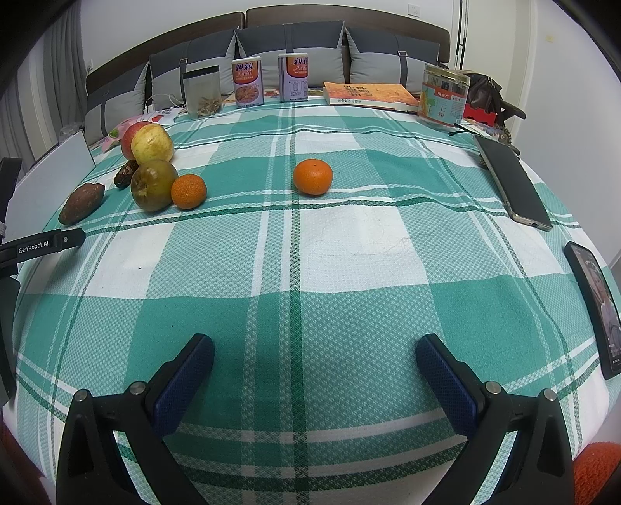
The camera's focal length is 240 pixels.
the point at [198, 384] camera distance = 8.6 cm
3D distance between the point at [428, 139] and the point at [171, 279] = 36.7 cm
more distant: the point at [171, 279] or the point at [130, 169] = the point at [130, 169]
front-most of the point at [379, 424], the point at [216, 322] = the point at [379, 424]
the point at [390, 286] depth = 13.2 cm
